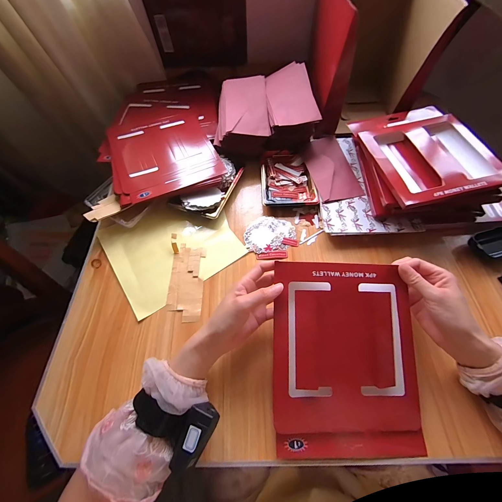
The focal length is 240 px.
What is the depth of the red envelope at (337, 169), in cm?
52.2
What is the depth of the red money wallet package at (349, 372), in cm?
32.2
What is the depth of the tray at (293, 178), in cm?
53.0
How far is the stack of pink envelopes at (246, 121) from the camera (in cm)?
55.6
